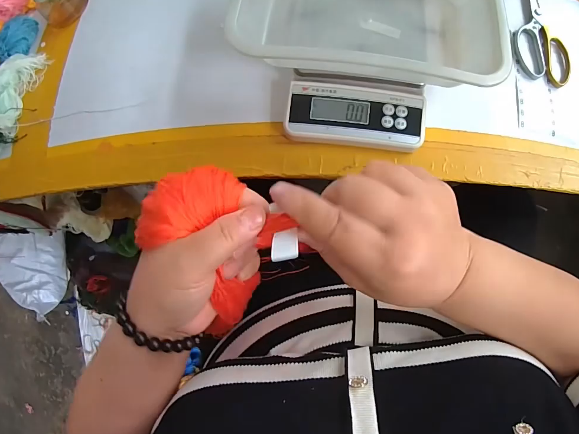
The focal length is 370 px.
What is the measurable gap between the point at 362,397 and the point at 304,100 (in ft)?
1.00

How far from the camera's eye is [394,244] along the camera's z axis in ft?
0.62

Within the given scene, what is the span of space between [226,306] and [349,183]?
13.2cm

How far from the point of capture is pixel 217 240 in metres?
0.22

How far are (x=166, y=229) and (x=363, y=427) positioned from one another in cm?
17.2

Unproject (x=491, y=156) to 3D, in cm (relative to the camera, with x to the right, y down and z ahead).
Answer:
(24.2, -8.1, 39.6)

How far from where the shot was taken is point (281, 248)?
0.687 ft

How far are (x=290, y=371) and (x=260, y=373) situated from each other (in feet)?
0.07

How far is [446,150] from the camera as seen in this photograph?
0.40 metres

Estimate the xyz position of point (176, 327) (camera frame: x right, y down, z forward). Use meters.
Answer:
(-0.078, 0.072, 0.233)

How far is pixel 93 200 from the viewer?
690mm

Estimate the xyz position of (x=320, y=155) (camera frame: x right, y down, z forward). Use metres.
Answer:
(0.033, -0.069, 0.409)

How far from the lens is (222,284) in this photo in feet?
0.81

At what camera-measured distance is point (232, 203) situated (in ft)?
0.78

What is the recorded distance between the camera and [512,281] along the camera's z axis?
227 millimetres

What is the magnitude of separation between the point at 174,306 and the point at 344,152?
0.26m

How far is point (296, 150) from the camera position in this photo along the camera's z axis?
41.2 cm
